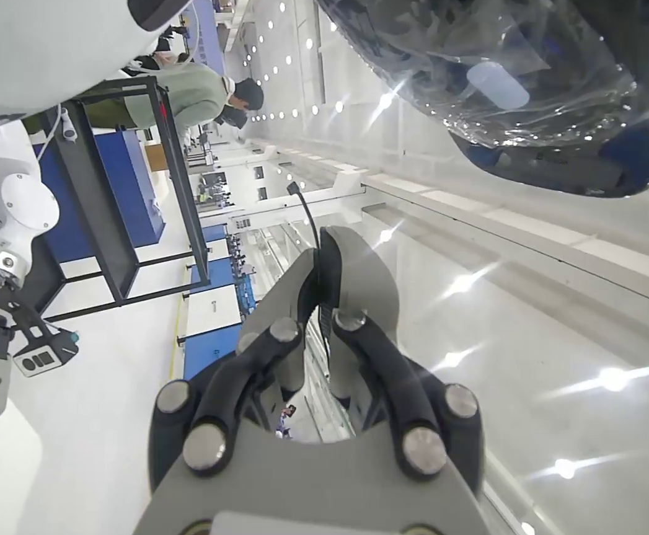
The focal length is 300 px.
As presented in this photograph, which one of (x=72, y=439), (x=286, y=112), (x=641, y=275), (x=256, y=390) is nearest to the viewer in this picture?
(x=256, y=390)

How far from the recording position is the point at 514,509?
3.71 m

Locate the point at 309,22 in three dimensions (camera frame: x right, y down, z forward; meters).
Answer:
(-0.242, -4.595, 5.151)

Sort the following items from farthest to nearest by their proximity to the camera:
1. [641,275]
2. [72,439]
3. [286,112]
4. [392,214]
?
[286,112], [392,214], [641,275], [72,439]

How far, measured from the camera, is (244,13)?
616.0cm

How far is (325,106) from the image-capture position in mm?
5606

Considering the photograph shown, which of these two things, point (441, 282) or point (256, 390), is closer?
point (256, 390)

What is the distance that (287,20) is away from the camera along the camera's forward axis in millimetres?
5733

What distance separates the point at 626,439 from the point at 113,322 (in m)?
5.09

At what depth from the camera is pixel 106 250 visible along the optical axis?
1.13 meters

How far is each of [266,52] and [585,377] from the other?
805.7 centimetres

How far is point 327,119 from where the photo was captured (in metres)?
5.73

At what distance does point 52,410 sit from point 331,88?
19.126ft

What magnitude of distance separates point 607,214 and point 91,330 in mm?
4712

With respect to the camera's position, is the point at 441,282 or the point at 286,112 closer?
the point at 441,282

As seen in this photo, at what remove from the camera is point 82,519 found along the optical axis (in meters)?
1.72

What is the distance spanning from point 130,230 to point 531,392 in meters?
4.24

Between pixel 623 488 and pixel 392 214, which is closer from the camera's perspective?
pixel 623 488

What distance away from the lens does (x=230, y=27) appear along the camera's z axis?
6.25m

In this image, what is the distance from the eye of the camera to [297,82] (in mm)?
6155

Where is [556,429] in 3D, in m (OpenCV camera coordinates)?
(2.531, 1.760, 3.299)

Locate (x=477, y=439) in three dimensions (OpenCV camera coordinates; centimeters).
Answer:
(3.4, 3.8, 6.8)

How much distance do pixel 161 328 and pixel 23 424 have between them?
417.8 centimetres
